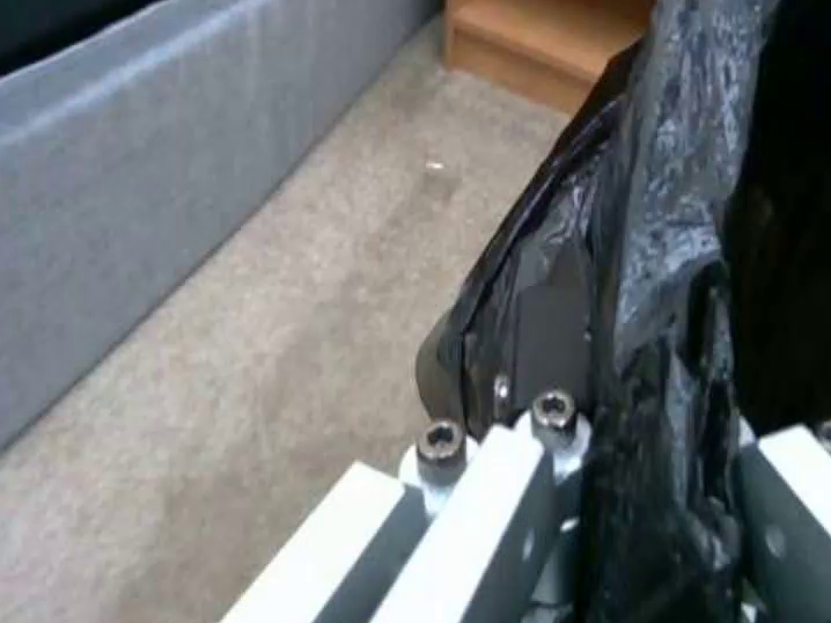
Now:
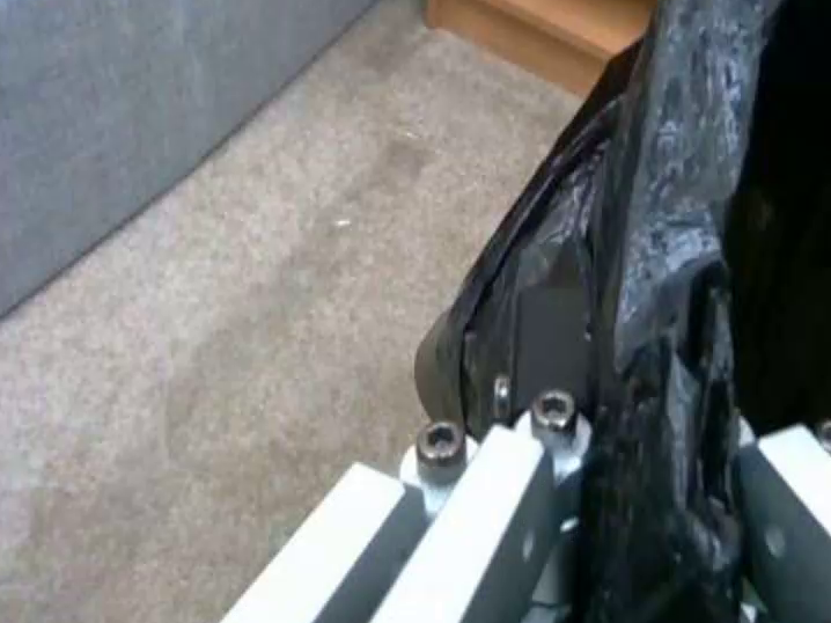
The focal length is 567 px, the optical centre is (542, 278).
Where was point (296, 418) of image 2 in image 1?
[367, 411]
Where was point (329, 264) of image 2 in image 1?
[380, 282]
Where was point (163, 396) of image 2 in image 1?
[255, 399]
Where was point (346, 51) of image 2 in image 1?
[376, 96]
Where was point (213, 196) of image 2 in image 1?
[277, 230]
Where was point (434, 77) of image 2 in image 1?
[455, 113]
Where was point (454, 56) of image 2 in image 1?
[471, 93]
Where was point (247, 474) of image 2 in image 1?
[331, 458]
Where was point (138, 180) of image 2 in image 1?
[218, 220]
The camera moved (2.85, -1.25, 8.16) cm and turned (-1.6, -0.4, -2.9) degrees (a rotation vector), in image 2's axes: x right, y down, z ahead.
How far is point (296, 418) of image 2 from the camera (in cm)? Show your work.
Match in image 1: (367, 411)
Lens distortion: small, but non-square pixels can throw off triangulation
Depth by eye ≈ 42.2 cm
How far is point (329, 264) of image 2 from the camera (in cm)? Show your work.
Match in image 1: (380, 282)
Lens distortion: small
With the camera's turn undone = (380, 282) rotated by (1.6, 0.4, 2.9) degrees = (385, 258)
Parallax in x = 385 - 329 = 56 px
Pixels from centre = 385 - 542 = -157 px
Depth = (focal length * move right - pixels from centre * move ahead) / parallax = (567 * 2.85 - (-157) * 8.16) / 56 = (1615.95 - (-1281.12)) / 56 = 2897.07 / 56 = 51.7 cm
